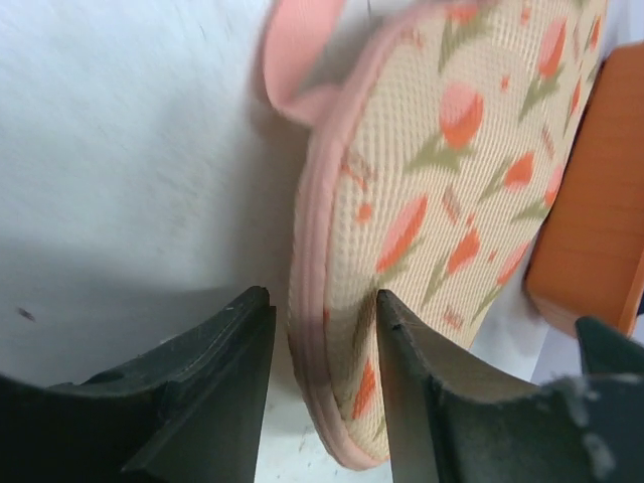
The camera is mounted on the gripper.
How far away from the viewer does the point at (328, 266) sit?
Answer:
The depth of the point at (328, 266) is 11.7 cm.
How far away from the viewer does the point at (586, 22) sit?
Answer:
The depth of the point at (586, 22) is 20.7 cm.
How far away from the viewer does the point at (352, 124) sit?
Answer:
The depth of the point at (352, 124) is 11.8 cm.
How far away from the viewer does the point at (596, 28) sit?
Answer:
The depth of the point at (596, 28) is 22.5 cm.
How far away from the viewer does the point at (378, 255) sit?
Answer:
The depth of the point at (378, 255) is 13.3 cm.
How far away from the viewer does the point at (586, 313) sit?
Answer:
The depth of the point at (586, 313) is 40.7 cm.
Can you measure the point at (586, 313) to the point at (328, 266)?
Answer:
Measured point to point, the point at (586, 313) and the point at (328, 266) are 38.9 cm apart.
